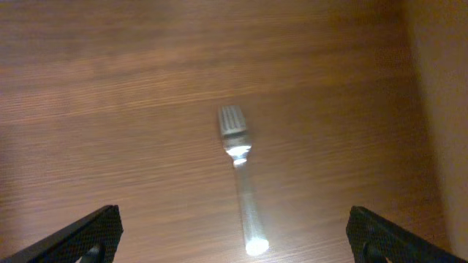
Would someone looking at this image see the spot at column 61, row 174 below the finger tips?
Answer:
no
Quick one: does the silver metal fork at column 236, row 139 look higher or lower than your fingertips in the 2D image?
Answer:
higher
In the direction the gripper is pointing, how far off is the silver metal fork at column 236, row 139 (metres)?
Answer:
around 0.190 m
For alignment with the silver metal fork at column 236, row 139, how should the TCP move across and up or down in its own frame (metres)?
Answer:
0.004 m right, then 0.060 m down
